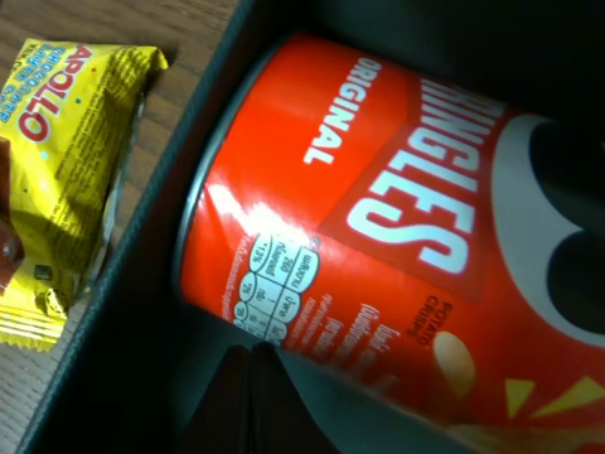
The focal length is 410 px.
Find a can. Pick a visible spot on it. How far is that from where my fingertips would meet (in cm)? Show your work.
Where the fingertips would meet: pixel (243, 375), depth ≈ 9.5 cm
Can: pixel (415, 237), depth ≈ 7.5 cm
Forward = object depth − fingertip depth = 7.5 − 9.5 = -2.0 cm
Right of the fingertips ≈ 3.2 cm
Down from the fingertips ≈ -3.3 cm
Distance = √(forward² + right² + down²) = √((-2.0)² + 3.2² + (-3.3)²) = 5.0 cm
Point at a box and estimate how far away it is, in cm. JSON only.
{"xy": [546, 54], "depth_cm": 11.8}
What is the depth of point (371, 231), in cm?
7.7
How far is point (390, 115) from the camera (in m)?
0.083
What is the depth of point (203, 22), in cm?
14.9
